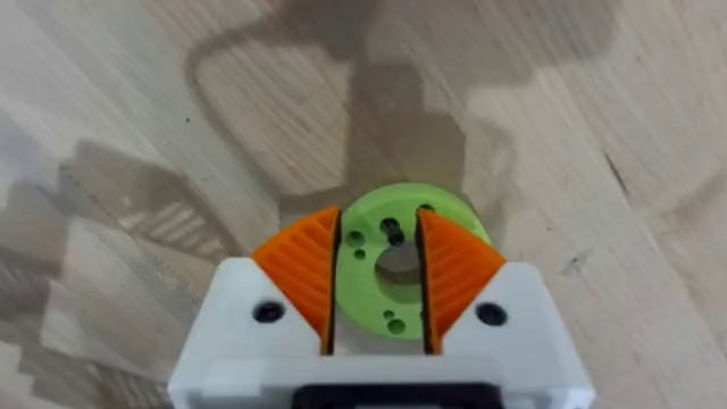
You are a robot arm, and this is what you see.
Do you have the wooden worktop in sight? Return a boolean. Answer: true
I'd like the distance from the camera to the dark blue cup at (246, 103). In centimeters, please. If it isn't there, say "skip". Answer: skip
